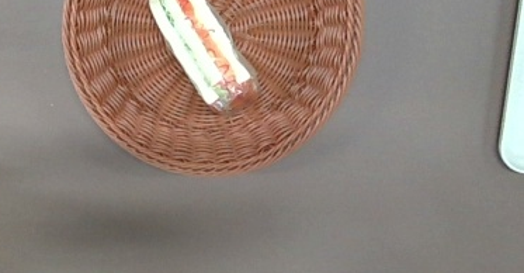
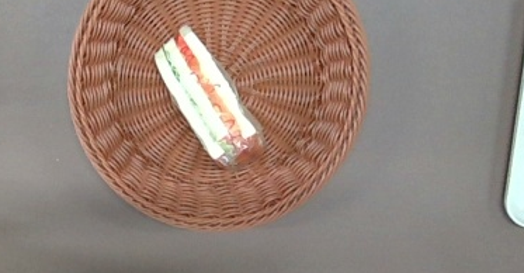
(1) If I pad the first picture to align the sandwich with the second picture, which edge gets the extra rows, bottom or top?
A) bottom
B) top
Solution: B
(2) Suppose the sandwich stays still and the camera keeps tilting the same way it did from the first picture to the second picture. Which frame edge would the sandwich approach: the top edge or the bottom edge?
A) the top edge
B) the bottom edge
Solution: B
